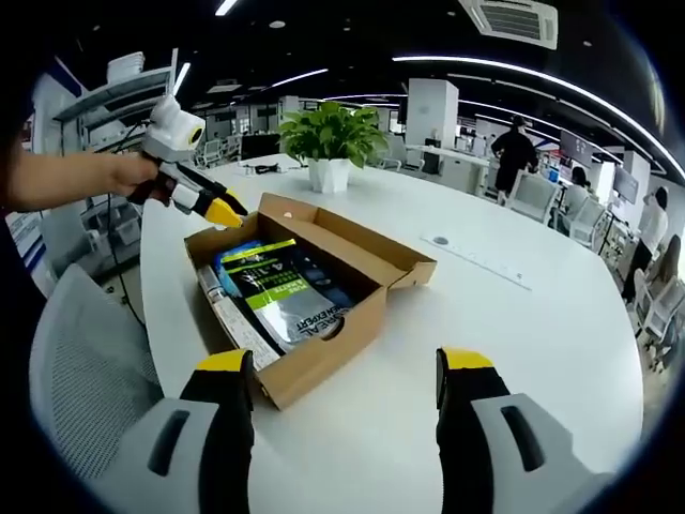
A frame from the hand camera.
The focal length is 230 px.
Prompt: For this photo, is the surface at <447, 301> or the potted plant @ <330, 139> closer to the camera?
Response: The surface at <447, 301> is closest.

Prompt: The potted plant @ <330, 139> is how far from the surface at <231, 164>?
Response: Best guess: 45.5 in.

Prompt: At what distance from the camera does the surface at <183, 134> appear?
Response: I'd say 7.6 in.

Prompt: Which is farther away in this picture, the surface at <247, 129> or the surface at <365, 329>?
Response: The surface at <247, 129>, I'd say.

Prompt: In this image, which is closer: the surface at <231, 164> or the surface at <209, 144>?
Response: The surface at <231, 164>.

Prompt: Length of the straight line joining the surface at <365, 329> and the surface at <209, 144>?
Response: Somewhere around 234.5 in.

